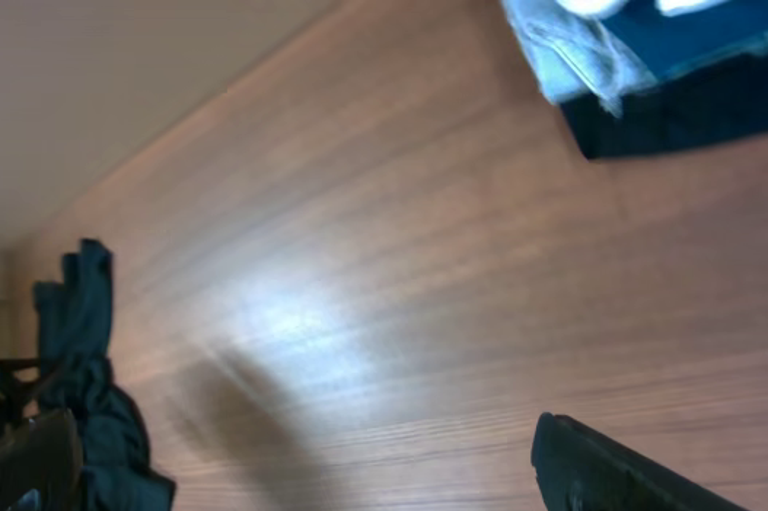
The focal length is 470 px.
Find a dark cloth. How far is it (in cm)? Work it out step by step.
Pixel: (717, 107)
Edge pixels: (674, 82), (690, 148)
Span in the image = sqrt((690 - 674)^2 + (148 - 82)^2) = 68 px
True span ≈ 5.5 cm
Distance = focal length * true span / span in the image = 470 * 5.5 / 68 = 38.0 cm
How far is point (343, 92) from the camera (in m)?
0.583
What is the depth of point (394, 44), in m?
0.551
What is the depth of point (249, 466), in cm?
59.7
